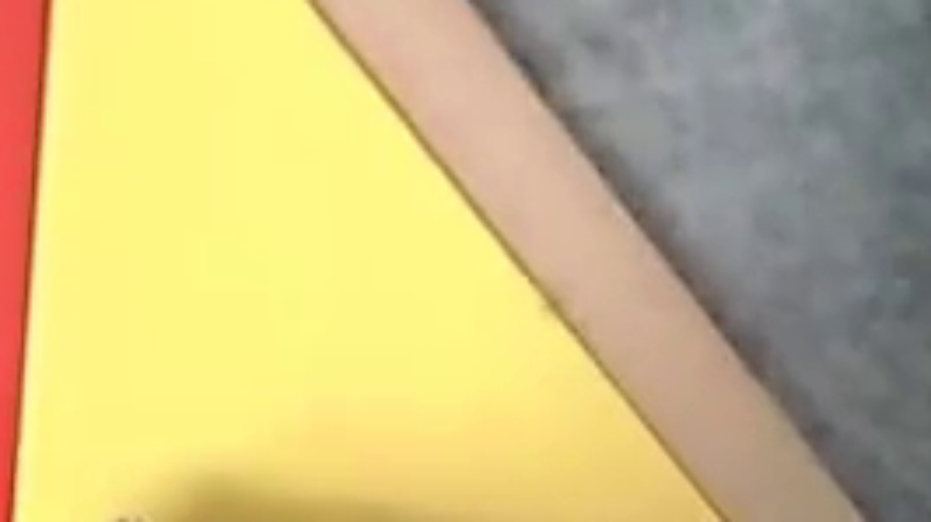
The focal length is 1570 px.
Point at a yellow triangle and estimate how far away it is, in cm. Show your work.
Position in the image: (292, 359)
Edge pixels: (18, 497), (435, 166)
Size in pixels = √((435 − 18)² + (497 − 166)²) = 532 px
Physical size ≈ 4.5 cm
Depth = focal length × physical size ÷ size in pixels = 1570 × 4.5 ÷ 532 = 13.3 cm
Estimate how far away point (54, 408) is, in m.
0.13
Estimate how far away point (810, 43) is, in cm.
14.0
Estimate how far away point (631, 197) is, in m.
0.14
